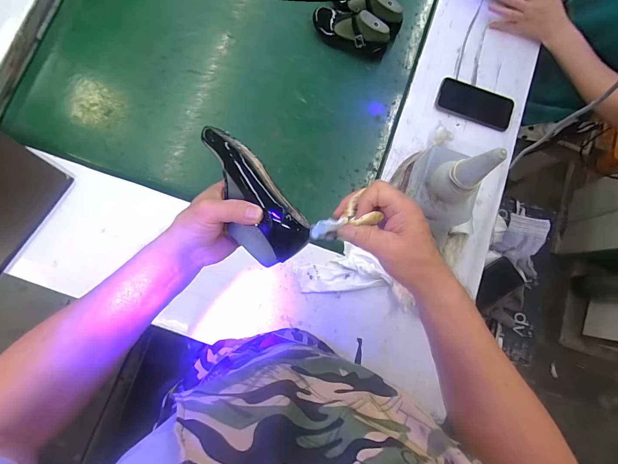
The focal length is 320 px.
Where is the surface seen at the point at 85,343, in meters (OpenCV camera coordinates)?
(-0.215, 0.107, 0.309)

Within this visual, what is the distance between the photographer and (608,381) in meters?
1.29

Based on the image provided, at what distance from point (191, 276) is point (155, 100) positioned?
56.5 cm

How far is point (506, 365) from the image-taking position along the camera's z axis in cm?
33.2

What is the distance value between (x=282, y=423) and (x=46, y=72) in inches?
37.41

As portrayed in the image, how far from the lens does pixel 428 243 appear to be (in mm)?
326

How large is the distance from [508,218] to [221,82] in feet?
2.47

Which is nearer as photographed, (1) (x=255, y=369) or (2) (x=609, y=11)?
(1) (x=255, y=369)

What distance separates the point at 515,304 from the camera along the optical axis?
2.369ft

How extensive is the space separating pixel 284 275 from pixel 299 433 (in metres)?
0.41

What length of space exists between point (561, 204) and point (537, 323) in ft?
1.76

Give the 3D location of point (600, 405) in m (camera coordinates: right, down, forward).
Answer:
(1.179, 0.703, 1.304)

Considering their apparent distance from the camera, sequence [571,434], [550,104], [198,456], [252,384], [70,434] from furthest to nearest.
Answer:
1. [571,434]
2. [70,434]
3. [550,104]
4. [252,384]
5. [198,456]

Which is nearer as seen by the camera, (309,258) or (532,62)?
(309,258)

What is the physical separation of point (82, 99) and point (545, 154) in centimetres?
124.3

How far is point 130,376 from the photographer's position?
3.786ft

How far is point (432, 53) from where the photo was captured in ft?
2.37

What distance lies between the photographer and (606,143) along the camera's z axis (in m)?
1.42

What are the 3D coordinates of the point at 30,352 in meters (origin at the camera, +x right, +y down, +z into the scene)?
(-0.254, 0.110, 0.294)

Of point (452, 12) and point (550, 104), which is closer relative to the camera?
point (452, 12)

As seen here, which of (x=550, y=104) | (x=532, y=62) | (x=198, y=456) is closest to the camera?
(x=198, y=456)

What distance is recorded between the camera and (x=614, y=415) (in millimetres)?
1286

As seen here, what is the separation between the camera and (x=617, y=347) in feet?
4.19
